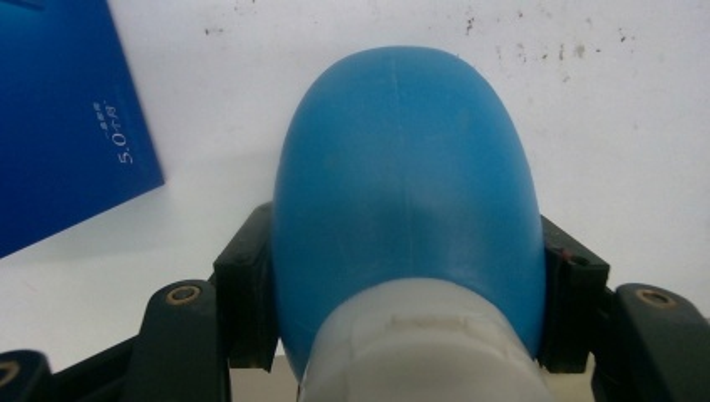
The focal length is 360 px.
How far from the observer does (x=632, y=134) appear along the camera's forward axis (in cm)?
20.8

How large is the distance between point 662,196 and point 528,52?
0.405 ft

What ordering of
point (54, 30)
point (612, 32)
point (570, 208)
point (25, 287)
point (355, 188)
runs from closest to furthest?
point (355, 188)
point (54, 30)
point (612, 32)
point (570, 208)
point (25, 287)

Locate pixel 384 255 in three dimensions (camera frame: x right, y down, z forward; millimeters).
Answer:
(6, 11, 74)

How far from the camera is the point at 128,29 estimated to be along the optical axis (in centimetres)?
19.8

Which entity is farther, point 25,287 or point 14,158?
point 25,287

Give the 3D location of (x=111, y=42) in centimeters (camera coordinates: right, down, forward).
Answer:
(-13.0, -8.5, 19.3)

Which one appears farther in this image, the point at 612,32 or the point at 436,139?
the point at 612,32

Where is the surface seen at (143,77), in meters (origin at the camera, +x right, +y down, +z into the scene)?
(-0.121, -0.071, 0.206)

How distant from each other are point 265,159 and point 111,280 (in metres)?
0.14

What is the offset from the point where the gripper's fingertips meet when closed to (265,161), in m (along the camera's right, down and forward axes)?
(-0.064, -0.032, 0.107)

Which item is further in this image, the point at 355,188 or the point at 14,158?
the point at 14,158

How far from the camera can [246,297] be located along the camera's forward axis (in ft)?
0.25

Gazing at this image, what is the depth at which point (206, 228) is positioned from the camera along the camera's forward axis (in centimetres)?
23.6

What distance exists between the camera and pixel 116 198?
18.5 centimetres

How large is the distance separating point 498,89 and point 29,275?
0.33 meters

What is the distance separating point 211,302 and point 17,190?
12.3 centimetres

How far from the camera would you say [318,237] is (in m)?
0.08

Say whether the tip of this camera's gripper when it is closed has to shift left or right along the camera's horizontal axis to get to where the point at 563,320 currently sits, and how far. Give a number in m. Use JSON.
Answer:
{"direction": "right", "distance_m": 0.036}

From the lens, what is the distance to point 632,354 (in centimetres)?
6.1

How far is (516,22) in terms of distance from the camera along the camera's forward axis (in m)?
0.19

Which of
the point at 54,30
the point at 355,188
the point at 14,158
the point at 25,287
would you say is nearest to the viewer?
the point at 355,188

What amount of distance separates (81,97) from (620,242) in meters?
0.31

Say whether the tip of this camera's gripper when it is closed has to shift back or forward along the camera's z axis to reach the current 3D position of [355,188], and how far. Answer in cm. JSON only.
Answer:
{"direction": "back", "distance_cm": 3.7}

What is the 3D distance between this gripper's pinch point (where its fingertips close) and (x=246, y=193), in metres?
0.14

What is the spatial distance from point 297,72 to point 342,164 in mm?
144

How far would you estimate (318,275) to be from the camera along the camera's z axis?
0.252ft
